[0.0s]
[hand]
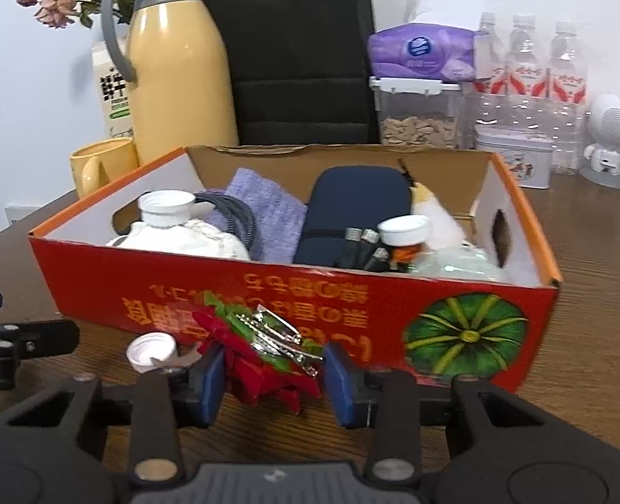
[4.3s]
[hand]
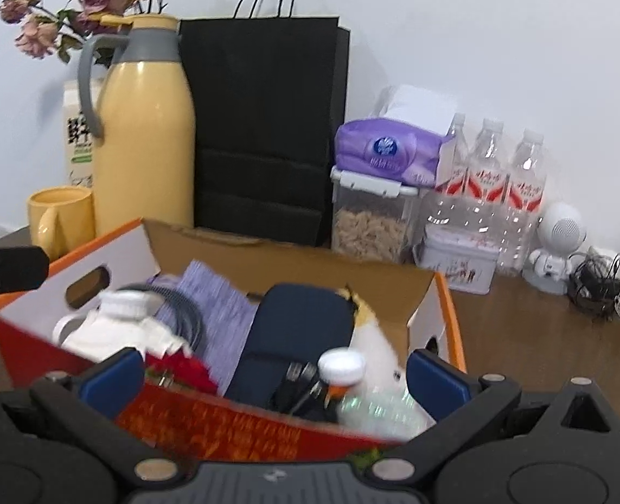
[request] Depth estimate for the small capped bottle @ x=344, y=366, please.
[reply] 24.0 centimeters.
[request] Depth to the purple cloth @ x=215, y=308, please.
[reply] I'd estimate 34.1 centimeters.
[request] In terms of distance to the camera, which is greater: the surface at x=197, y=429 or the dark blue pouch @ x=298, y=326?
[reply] The dark blue pouch @ x=298, y=326 is further.
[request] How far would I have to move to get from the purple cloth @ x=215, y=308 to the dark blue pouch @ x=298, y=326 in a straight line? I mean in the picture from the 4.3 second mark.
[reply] roughly 9.8 centimeters
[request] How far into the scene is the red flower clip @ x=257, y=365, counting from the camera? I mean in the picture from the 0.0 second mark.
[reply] I'd estimate 12.9 centimeters.
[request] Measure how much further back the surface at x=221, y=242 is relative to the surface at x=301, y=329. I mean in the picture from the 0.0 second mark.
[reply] About 6.9 centimeters further away.
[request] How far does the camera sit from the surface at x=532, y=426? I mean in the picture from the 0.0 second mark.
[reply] 7.0 centimeters, roughly.
